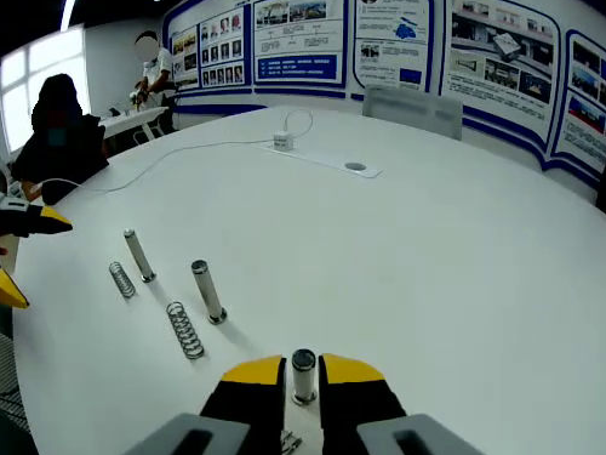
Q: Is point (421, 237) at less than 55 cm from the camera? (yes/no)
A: Yes
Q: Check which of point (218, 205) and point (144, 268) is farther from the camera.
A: Point (218, 205)
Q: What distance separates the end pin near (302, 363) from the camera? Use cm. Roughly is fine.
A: 11 cm
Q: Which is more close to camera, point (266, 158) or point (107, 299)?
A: Point (107, 299)
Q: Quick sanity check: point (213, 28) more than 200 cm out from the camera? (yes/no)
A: Yes
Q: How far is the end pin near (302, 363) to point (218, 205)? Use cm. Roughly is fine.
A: 28 cm
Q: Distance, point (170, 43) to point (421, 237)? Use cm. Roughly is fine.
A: 495 cm
